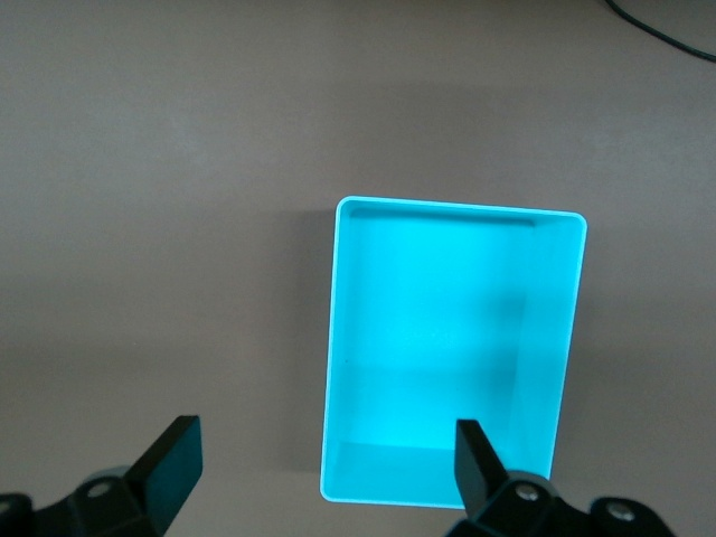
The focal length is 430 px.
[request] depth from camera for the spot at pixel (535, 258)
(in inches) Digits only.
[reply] 20.3
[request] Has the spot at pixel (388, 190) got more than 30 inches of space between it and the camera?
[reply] No.
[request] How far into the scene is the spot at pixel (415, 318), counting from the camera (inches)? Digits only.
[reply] 20.9
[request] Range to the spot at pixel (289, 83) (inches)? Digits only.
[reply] 19.4
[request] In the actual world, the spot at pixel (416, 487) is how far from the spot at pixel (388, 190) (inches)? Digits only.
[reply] 13.4
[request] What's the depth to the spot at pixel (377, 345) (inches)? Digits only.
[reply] 21.1
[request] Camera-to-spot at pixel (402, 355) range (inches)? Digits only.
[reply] 21.2
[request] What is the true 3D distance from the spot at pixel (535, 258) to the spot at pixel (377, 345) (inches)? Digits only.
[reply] 8.5
